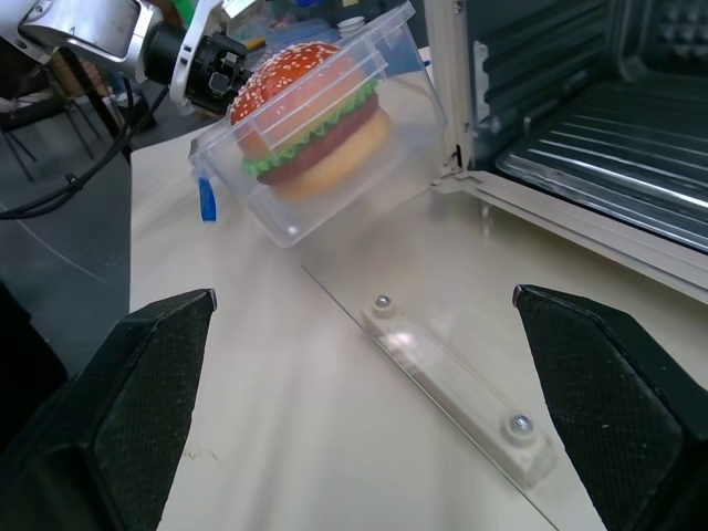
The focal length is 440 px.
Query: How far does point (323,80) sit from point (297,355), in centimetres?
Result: approx. 16.7 cm
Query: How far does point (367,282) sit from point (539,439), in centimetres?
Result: approx. 15.0 cm
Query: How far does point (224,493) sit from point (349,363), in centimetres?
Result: approx. 9.4 cm
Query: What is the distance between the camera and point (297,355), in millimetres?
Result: approx. 275 mm
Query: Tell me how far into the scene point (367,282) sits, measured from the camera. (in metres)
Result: approx. 0.309 m
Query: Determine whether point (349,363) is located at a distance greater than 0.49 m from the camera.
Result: no
